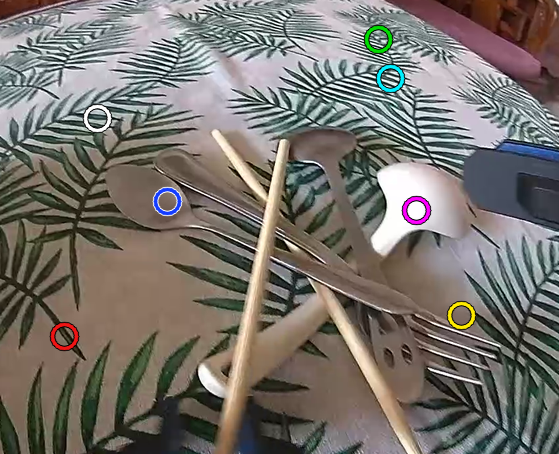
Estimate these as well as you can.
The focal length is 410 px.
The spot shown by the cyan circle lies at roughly 0.32 metres from the camera.
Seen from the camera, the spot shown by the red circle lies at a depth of 0.13 metres.
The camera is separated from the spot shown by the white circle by 0.23 metres.
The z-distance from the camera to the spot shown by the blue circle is 0.18 metres.
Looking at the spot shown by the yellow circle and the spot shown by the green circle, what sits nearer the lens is the spot shown by the yellow circle.
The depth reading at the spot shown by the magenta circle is 0.18 metres.
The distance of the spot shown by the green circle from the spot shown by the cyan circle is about 0.11 metres.
